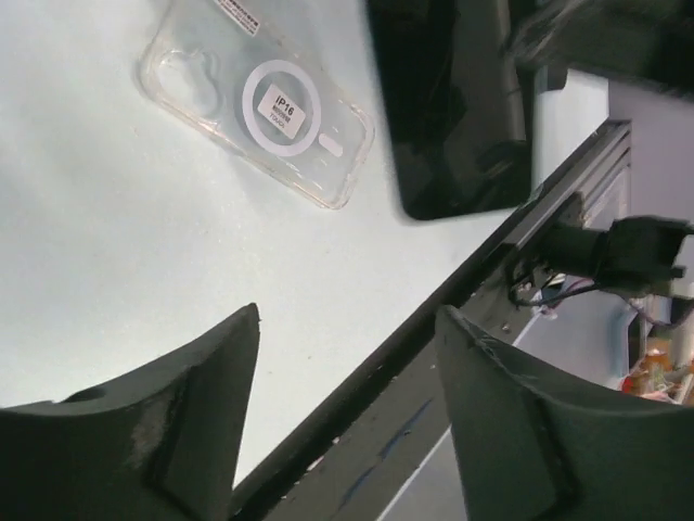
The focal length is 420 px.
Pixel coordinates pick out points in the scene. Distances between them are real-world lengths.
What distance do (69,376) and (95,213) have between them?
0.277ft

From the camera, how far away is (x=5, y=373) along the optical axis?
197 mm

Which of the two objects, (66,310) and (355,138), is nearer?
(66,310)

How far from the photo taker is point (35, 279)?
0.198m

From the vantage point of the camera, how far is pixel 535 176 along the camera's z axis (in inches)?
7.97

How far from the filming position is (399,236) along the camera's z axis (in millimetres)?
366

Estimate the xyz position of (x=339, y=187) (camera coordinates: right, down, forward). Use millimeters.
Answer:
(-8, -56, 309)

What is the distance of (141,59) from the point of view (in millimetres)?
211

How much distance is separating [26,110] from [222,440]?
0.577 ft

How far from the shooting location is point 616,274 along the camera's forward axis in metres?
0.467

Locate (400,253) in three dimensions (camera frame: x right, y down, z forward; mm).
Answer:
(43, -9, 371)

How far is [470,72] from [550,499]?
0.543 feet

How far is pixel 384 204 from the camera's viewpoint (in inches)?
13.63

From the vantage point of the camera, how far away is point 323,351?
330 millimetres

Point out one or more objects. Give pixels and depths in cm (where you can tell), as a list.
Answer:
- clear case (255, 114)
- phone (450, 103): 18.7 cm

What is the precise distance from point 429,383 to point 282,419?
176 millimetres

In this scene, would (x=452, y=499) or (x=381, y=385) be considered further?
(x=452, y=499)

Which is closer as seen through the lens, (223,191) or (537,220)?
(223,191)
